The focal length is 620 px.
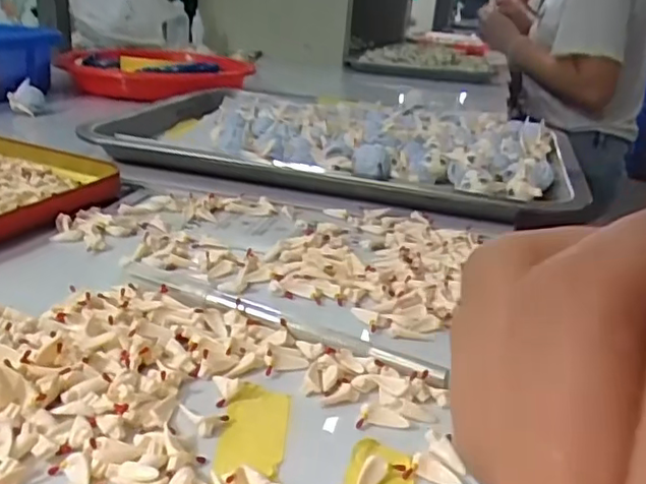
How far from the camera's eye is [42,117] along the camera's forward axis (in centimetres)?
55.9

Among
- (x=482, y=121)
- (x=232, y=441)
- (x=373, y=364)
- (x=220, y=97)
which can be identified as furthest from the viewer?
(x=220, y=97)

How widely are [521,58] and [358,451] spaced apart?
122.2 centimetres

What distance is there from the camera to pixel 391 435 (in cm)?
19.9

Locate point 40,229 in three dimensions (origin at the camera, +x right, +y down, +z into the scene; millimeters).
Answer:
(-147, -7, 323)

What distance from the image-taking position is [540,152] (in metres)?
0.49

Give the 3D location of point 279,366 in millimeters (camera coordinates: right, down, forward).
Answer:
(-16, 45, 225)

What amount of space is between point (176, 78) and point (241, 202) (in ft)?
1.06

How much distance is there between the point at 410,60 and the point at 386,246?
0.78 meters

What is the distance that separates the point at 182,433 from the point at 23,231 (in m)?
0.18

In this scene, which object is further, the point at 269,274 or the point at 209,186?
the point at 209,186

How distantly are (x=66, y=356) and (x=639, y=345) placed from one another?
190mm

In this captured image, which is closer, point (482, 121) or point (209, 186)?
point (209, 186)

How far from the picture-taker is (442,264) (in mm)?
314

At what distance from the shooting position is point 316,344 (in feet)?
0.77

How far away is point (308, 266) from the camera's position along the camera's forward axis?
294 mm

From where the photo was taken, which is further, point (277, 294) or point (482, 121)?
point (482, 121)

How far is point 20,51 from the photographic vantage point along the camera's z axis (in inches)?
23.31

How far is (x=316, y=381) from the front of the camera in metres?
0.21

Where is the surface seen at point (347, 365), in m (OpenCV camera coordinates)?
(0.009, 0.045, 0.225)

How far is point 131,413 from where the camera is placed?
0.19 m

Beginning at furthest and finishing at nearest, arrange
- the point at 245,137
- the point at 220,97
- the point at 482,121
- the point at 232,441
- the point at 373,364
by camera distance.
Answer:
the point at 220,97
the point at 482,121
the point at 245,137
the point at 373,364
the point at 232,441

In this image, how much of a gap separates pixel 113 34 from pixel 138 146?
50.6 centimetres
